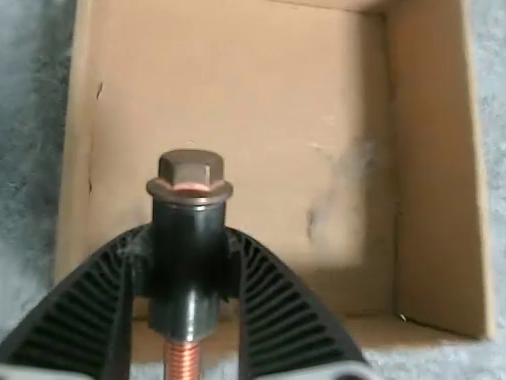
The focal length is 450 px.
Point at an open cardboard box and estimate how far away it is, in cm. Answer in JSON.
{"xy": [103, 112], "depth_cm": 19.7}
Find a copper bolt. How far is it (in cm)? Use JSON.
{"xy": [189, 174], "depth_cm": 10.7}
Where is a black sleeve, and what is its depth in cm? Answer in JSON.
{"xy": [184, 277], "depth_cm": 10.9}
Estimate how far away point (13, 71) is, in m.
0.193
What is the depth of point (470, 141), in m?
0.176
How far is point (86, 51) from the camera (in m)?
0.151
